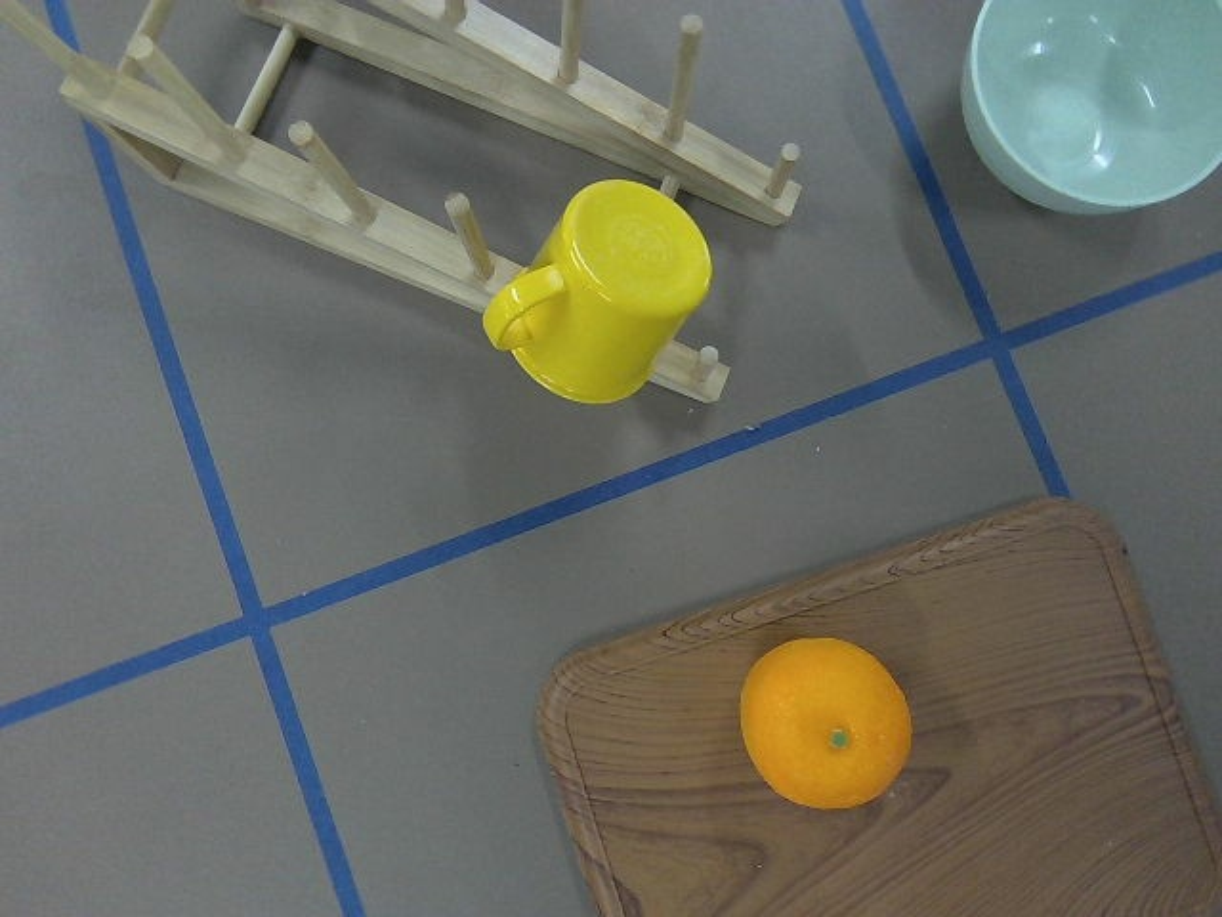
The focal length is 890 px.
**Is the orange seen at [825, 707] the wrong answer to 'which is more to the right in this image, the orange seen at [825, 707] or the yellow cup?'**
no

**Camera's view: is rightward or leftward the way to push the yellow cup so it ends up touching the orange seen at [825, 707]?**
rightward

